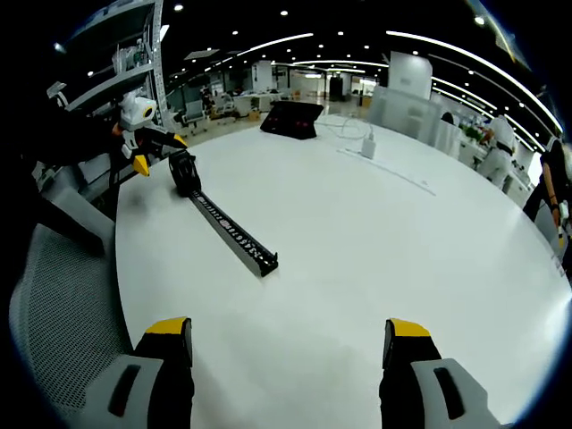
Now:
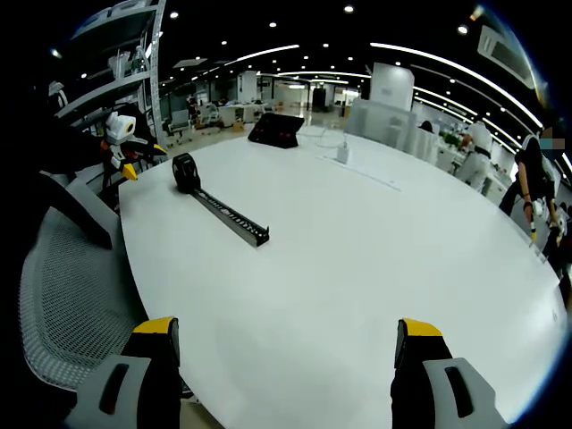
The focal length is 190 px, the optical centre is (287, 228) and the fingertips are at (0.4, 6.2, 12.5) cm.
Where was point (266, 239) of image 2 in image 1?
[274, 267]
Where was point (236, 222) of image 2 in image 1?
[236, 241]
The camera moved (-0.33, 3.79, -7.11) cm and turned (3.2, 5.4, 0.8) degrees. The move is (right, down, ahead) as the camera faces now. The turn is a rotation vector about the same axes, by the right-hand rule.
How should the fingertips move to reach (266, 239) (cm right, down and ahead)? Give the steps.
In image 1: (274, 267)
Lens distortion: small
Corrected for the turn = (274, 267) rotated by (-3.2, -5.4, -0.8) degrees = (256, 279)
Disparity in y = 279 - 239 = 40 px
Pixels from centre = 279 - 228 = 51 px
Depth = (focal length * move down - pixels from centre * move ahead) / disparity = (190 * 3.79 - 51 * (-7.11)) / 40 = (720.1 - (-362.61)) / 40 = 1082.71 / 40 = 27.1 cm
Right of the camera = (x - centre x) * depth / focal length = (266 - 287) * 27.1 / 190 = -3.0 cm
Down from the camera = (y - centre y) * depth / focal length = (239 - 228) * 27.1 / 190 = 1.6 cm
Offset = (right, down, depth) - fingertips = (-3.0, 1.6, 27.1) - (0.4, 6.2, 12.5) = (-3.4, -4.6, 14.6) cm
Is that point where the fingertips would close? no
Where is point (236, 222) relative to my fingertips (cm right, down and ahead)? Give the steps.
In image 1: (236, 241)
Lens distortion: small
Corrected for the turn = (236, 241) rotated by (-3.2, -5.4, -0.8) degrees = (216, 253)
Disparity in y = 253 - 222 = 31 px
Pixels from centre = 253 - 228 = 25 px
Depth = (focal length * move down - pixels from centre * move ahead) / disparity = (190 * 3.79 - 25 * (-7.11)) / 31 = (720.1 - (-177.75)) / 31 = 897.85 / 31 = 29.0 cm
Right of the camera: about -8.1 cm
Down from the camera: about -0.8 cm
Offset = (right, down, depth) - fingertips = (-8.1, -0.8, 29.0) - (0.4, 6.2, 12.5) = (-8.5, -7.0, 16.5) cm
Is that point where the fingertips would close? no
